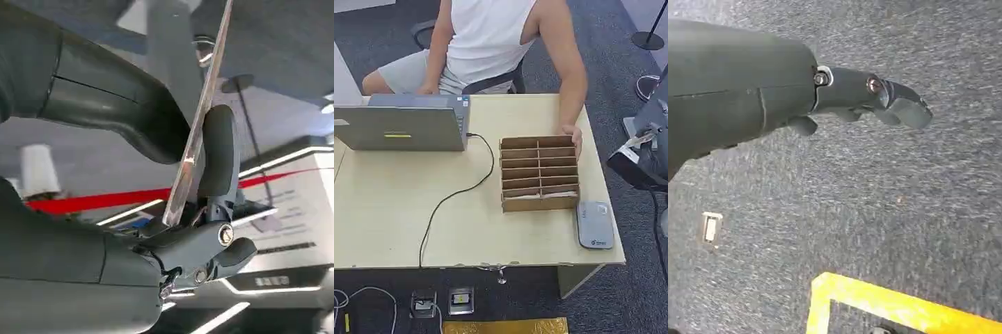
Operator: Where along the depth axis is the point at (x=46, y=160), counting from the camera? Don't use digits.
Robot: Eight feet.
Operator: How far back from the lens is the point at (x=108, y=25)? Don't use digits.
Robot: Five feet.
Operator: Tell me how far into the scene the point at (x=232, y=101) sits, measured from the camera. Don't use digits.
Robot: Nine feet.
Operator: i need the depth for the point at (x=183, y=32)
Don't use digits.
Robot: Four feet.
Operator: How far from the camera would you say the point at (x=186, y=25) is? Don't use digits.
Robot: Four feet.
